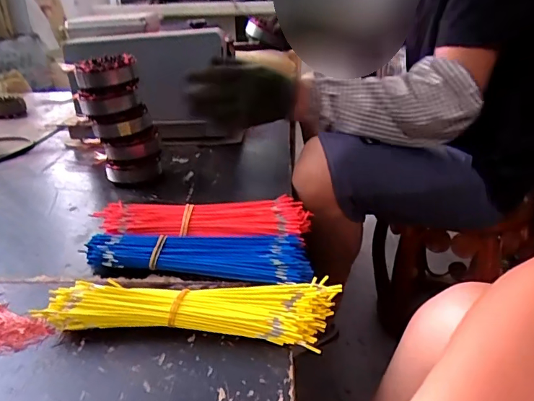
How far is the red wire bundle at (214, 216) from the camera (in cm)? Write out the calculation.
Edges: (96, 217), (308, 211)
Physical size ≈ 26.3 cm
Size in the image = √((308 - 96)² + (217 - 211)²) = 212 px
Focal length ≈ 460 px
Depth = focal length · physical size / size in the image = 460 · 26.3 / 212 = 57.1 cm
